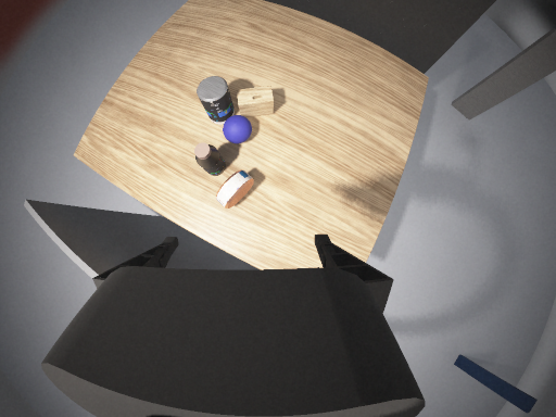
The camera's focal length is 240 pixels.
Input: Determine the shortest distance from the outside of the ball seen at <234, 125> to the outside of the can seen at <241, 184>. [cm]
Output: 6.9
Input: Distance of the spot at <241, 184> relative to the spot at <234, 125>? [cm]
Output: 13.4
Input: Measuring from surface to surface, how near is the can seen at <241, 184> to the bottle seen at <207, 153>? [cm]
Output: 4.1
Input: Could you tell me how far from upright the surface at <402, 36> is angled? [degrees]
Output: 0
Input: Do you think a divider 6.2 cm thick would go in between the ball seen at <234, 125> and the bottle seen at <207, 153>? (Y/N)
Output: N.
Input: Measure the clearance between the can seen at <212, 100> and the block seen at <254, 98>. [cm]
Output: 1.4
